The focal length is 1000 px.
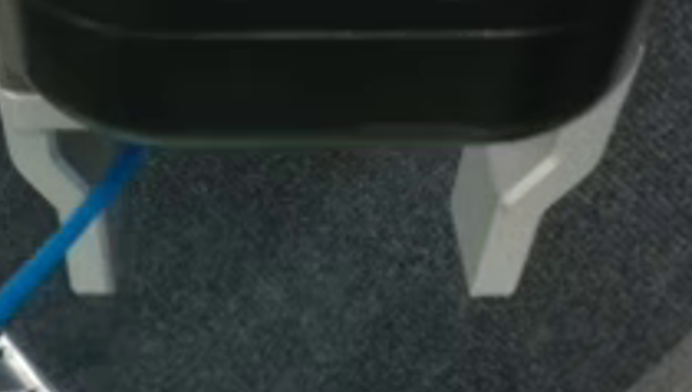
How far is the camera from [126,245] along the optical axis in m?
0.524

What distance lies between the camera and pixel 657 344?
0.487 metres

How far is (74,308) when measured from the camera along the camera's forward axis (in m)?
0.522

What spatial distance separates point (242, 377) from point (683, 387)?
0.281m

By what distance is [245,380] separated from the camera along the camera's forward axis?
0.510 m

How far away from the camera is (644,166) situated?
1.607 ft

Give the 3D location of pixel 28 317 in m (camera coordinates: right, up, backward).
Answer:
(-0.170, -0.066, -0.522)

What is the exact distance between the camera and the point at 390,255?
0.504 m

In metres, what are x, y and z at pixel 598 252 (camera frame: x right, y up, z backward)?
(0.118, -0.027, -0.492)

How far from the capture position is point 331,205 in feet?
1.662

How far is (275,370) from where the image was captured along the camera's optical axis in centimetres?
50.9

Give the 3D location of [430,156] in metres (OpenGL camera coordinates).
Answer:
(0.041, 0.019, -0.501)

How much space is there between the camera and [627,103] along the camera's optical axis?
1.609ft
